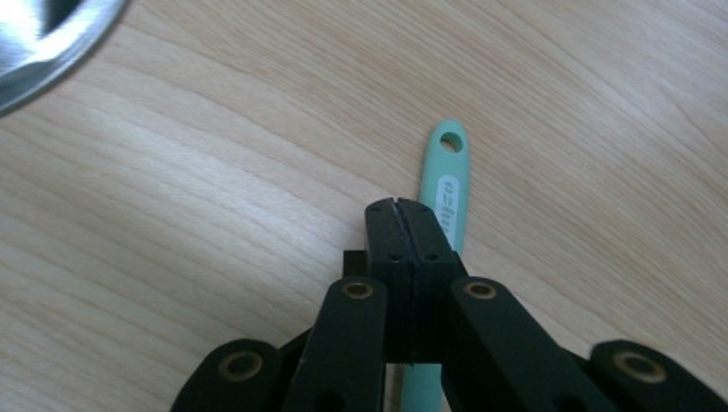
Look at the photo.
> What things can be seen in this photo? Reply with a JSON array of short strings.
["black gripper", "mint-green utensil", "shiny metal object", "wood-grain surface"]
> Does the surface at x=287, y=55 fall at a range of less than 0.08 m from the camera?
no
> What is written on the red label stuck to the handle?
The label is white, not red.
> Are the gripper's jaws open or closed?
The gripper's jaws are closed.
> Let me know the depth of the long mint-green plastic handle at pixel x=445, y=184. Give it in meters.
roughly 0.117 m
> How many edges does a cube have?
Twelve edges.
